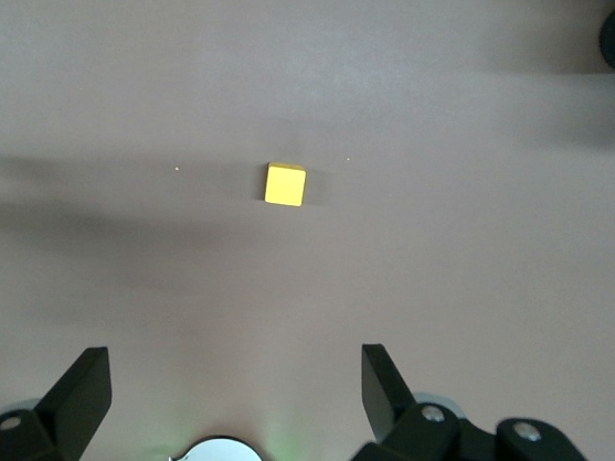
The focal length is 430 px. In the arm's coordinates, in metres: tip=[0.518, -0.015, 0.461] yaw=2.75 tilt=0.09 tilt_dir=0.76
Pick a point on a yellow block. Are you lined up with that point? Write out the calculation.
Yellow block: at (285, 179)
Spot straight below the gripper: (265, 176)
Error right in the image ≈ 0.028 m
Error up in the image ≈ 0.003 m
Image right, in the arm's axes = (cos(yaw), sin(yaw)) = (cos(2.75), sin(2.75)) = (-0.924, 0.382)
Image up, in the arm's axes = (-sin(yaw), cos(yaw)) = (-0.382, -0.924)
Move = error right × image right + error up × image up = 0.028 × (-0.924, 0.382) + 0.003 × (-0.382, -0.924) = (-0.027, 0.008) m
Target = tip + move = (0.518, -0.015) + (-0.027, 0.008) = (0.491, -0.007) m
Distance to move = √((-0.027)² + 0.008²) = 0.028 m
Lined up (within 0.02 m)? 0.028 ≥ 0.02, so no
